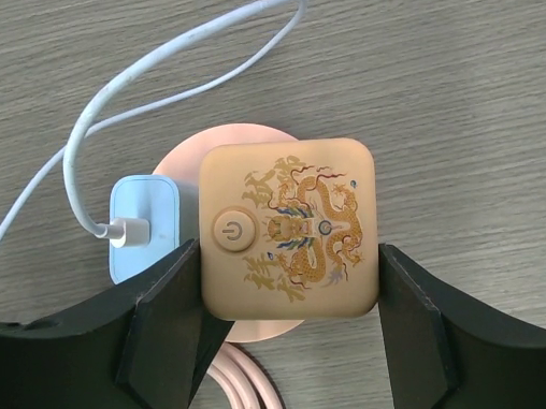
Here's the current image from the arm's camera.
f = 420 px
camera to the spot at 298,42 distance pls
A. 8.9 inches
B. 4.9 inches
A
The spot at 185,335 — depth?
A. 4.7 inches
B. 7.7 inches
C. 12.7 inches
A
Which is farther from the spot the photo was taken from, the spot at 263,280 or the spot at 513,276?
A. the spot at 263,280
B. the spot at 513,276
B
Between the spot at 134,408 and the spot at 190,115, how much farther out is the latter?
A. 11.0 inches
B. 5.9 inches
B
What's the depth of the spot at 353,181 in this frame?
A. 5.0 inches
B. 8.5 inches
A
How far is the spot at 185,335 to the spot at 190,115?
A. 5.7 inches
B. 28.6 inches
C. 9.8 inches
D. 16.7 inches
A
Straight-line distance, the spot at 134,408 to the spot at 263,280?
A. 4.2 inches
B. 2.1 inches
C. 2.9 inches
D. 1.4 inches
B
